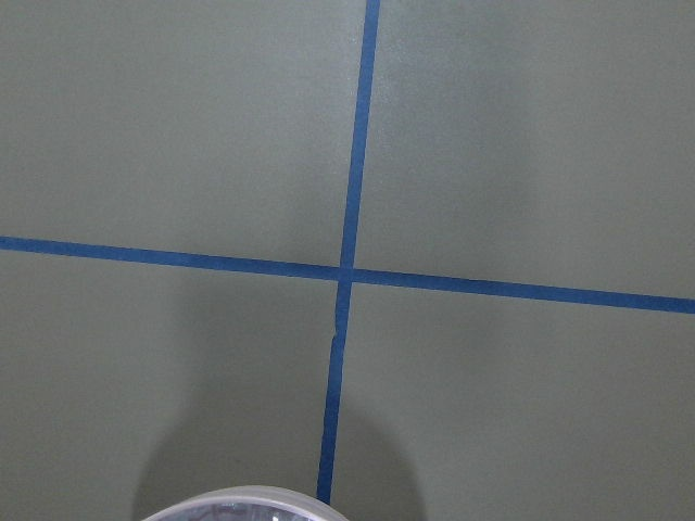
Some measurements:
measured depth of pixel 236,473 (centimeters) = 35.3
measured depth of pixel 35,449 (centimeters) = 36.1
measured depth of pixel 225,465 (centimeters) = 35.3
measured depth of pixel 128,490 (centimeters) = 35.5
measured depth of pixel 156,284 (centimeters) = 36.8
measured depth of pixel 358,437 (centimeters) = 35.1
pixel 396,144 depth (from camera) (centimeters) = 36.9
